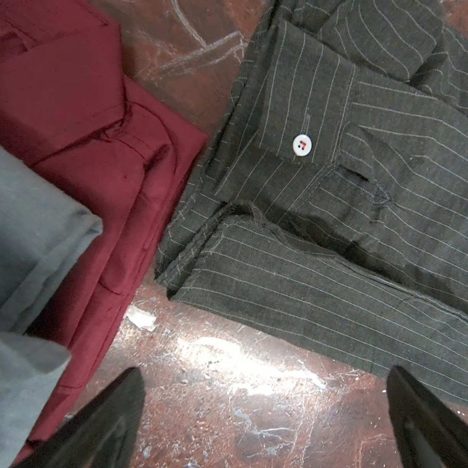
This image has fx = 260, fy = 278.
- Find the distance between the buttoned cuff seen at (309, 75) and the white button seen at (302, 143).
- Approximately 3.5 centimeters.
- Depth to the cloth seen at (436, 247), please.
- Depth: 20.6 centimeters.
- The buttoned cuff seen at (309, 75): how wide?
- roughly 5.1 centimeters
- I'd like the distance from the camera to the white button.
- About 15.7 centimeters from the camera.
